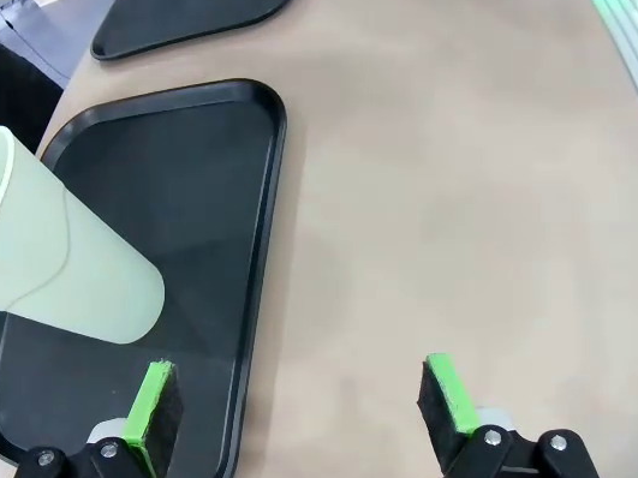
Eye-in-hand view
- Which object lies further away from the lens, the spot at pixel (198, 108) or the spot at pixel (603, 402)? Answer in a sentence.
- The spot at pixel (198, 108) is deeper.
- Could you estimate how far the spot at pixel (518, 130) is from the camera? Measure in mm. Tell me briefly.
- Around 289 mm.
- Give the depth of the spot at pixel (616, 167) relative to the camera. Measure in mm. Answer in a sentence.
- The spot at pixel (616, 167) sits about 260 mm away.
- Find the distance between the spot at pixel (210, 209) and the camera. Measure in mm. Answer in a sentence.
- That's 313 mm.
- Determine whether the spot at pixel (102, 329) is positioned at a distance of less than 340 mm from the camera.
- yes
